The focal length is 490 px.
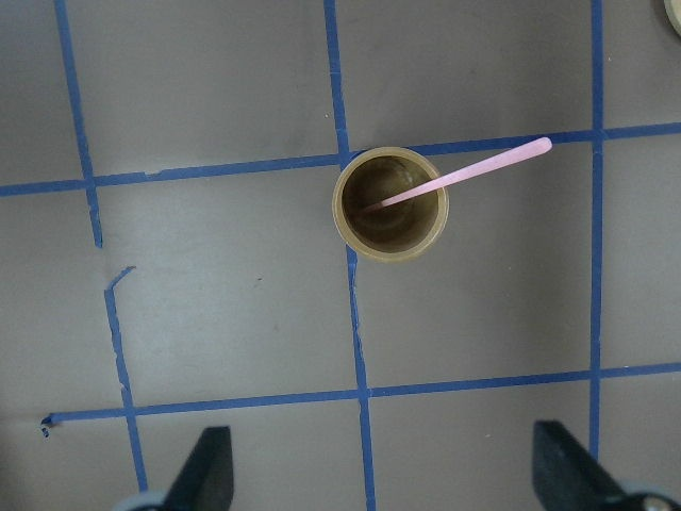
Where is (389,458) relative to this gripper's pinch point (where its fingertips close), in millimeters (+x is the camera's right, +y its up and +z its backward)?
(38, -156, -361)

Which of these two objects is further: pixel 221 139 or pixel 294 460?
pixel 294 460

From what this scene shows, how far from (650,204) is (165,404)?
1.705 ft

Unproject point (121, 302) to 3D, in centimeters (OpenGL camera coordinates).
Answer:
(-22.0, -4.7, -49.3)

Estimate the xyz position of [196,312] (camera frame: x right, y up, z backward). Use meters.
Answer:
(-0.146, -0.057, -0.494)

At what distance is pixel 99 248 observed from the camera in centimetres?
48.3

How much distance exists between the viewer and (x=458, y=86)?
0.452 metres

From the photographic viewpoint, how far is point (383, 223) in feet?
1.515

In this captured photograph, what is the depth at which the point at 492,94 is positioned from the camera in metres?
0.452

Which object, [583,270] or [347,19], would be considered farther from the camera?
[583,270]

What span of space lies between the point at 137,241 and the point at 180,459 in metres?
0.236

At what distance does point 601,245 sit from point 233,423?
41.0 cm

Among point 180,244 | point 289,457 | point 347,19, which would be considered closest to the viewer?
point 347,19

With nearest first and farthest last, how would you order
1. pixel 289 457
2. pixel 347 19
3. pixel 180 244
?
pixel 347 19 < pixel 180 244 < pixel 289 457

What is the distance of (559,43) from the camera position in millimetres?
444

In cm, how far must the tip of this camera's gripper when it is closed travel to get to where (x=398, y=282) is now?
33.0

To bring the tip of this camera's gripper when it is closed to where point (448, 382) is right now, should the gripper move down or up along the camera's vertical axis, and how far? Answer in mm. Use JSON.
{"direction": "down", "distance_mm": 72}

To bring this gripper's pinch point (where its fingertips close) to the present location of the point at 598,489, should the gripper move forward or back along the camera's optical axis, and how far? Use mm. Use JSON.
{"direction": "back", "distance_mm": 50}

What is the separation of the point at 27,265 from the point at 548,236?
20.10 inches

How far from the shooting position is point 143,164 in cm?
46.8

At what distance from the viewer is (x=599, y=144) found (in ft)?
1.509

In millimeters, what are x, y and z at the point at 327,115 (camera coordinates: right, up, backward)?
(-14, 129, -457)

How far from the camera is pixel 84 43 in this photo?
1.470ft

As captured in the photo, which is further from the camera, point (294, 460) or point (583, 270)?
point (294, 460)

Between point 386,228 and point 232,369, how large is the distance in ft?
0.702

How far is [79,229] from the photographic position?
48.0 centimetres

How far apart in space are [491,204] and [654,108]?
172mm
